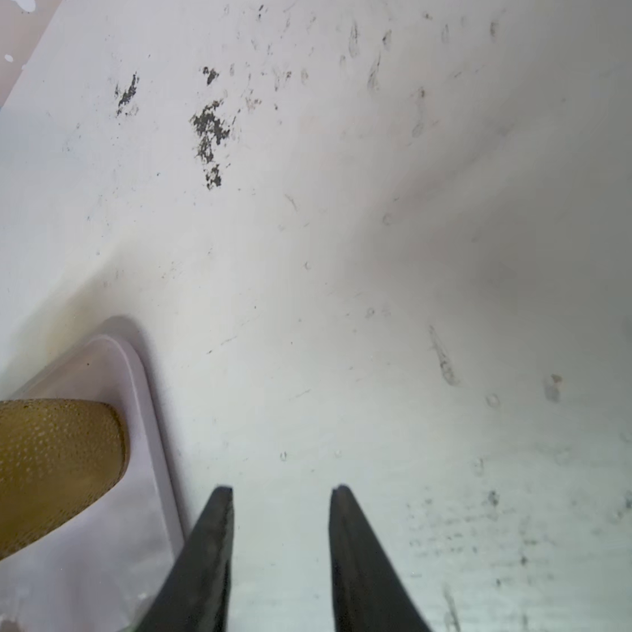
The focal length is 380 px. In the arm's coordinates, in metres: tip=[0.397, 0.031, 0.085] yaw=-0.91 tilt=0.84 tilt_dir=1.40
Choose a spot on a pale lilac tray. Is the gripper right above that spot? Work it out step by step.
Pale lilac tray: at (84, 579)
Going straight down, the gripper lands at: (383, 440)
Offset right in the image ≈ -0.211 m
Offset up in the image ≈ -0.115 m
Image right, in the arm's axes = (cos(yaw), sin(yaw)) = (cos(-0.91), sin(-0.91)) = (0.614, -0.790)
Image up, in the arm's axes = (-sin(yaw), cos(yaw)) = (0.790, 0.614)
Move = offset right · image right + offset up · image up = -0.211 · (0.614, -0.790) + (-0.115) · (0.790, 0.614) = (-0.220, 0.096) m
Target = tip + move = (0.397, 0.031) + (-0.220, 0.096) = (0.177, 0.127) m
Length of the move = √((-0.220)² + 0.096²) = 0.240 m
Lined up (within 0.02 m)? 0.240 ≥ 0.02, so no
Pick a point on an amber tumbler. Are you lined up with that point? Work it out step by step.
Amber tumbler: at (28, 458)
Going straight down, the gripper lands at: (383, 440)
Offset right in the image ≈ -0.150 m
Offset up in the image ≈ -0.016 m
Image right, in the arm's axes = (cos(yaw), sin(yaw)) = (cos(-0.91), sin(-0.91)) = (0.614, -0.790)
Image up, in the arm's axes = (-sin(yaw), cos(yaw)) = (0.790, 0.614)
Move = offset right · image right + offset up · image up = -0.150 · (0.614, -0.790) + (-0.016) · (0.790, 0.614) = (-0.105, 0.109) m
Target = tip + move = (0.397, 0.031) + (-0.105, 0.109) = (0.292, 0.140) m
Length of the move = √((-0.105)² + 0.109²) = 0.151 m
Lined up (within 0.02 m)? 0.151 ≥ 0.02, so no
